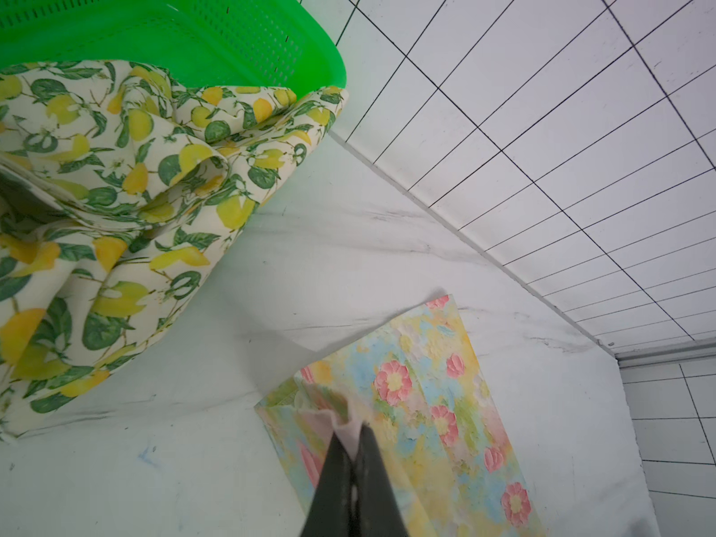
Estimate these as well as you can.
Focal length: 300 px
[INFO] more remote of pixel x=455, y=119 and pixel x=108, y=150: Pixel x=455, y=119.
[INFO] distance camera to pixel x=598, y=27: 329 mm.
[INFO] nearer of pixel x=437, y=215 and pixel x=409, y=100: Pixel x=409, y=100.
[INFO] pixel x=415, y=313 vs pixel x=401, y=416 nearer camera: Pixel x=401, y=416.
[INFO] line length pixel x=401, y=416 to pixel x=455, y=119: 374 mm.
